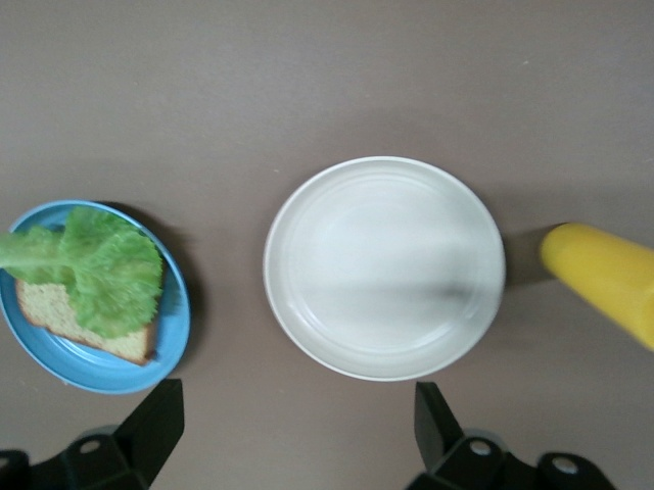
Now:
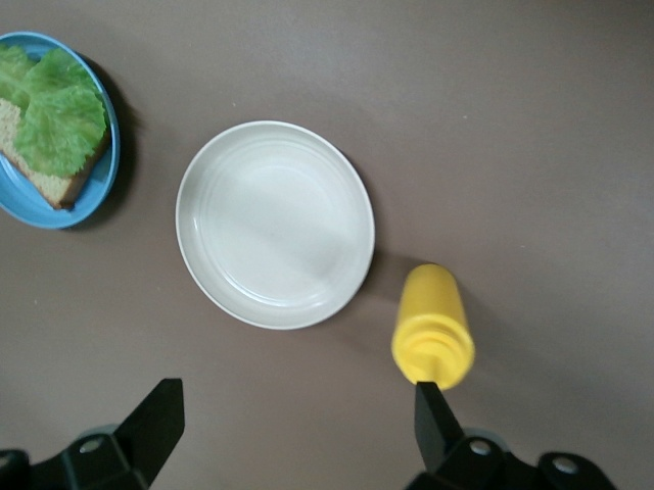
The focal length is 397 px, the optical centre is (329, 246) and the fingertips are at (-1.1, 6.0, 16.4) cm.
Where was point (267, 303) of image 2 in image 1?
[406, 350]
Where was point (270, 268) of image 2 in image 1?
[391, 314]
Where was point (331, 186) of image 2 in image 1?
[419, 199]
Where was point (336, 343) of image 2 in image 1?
[494, 353]
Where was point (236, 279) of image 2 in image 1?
[362, 342]
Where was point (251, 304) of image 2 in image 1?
[391, 359]
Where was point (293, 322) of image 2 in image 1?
[446, 355]
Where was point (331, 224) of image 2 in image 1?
[436, 237]
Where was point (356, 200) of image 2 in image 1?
[454, 200]
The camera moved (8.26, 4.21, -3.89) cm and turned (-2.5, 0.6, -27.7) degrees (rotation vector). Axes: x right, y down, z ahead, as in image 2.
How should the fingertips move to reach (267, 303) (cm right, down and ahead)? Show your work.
Match in image 1: (406, 350)
Lens distortion: small
With the camera's turn undone = (406, 350) rotated by (2.5, -0.6, 27.7) degrees = (349, 355)
Parallax in x = 349 - 267 = 82 px
Pixels from centre = 349 - 329 = 20 px
Depth = (focal length × move right - pixels from centre × move ahead) / parallax = (397 × 8.26 - 20 × (-3.89)) / 82 = (3279.22 - (-77.8)) / 82 = 3357.02 / 82 = 40.9 cm
Right of the camera = (x - centre x) × depth / focal length = (267 - 329) × 40.9 / 397 = -6.4 cm
Down from the camera = (y - centre y) × depth / focal length = (303 - 246) × 40.9 / 397 = 5.9 cm
Offset = (right, down, depth) - fingertips = (-6.4, 5.9, 40.9) - (-1.1, 6.0, 16.4) = (-5.3, -0.1, 24.5) cm
Would closing now pinch that exact spot? no
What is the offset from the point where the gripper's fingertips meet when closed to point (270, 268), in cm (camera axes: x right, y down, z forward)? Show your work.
Match in image 1: (391, 314)
Lens distortion: small
With the camera's turn undone = (391, 314) rotated by (2.5, -0.6, 27.7) degrees = (352, 317)
Parallax in x = 352 - 270 = 82 px
Pixels from centre = 352 - 329 = 23 px
Depth = (focal length × move right - pixels from centre × move ahead) / parallax = (397 × 8.26 - 23 × (-3.89)) / 82 = (3279.22 - (-89.47)) / 82 = 3368.69 / 82 = 41.1 cm
Right of the camera = (x - centre x) × depth / focal length = (270 - 329) × 41.1 / 397 = -6.1 cm
Down from the camera = (y - centre y) × depth / focal length = (268 - 246) × 41.1 / 397 = 2.3 cm
Offset = (right, down, depth) - fingertips = (-6.1, 2.3, 41.1) - (-1.1, 6.0, 16.4) = (-5.0, -3.7, 24.7) cm
Would closing now pinch that exact spot? no
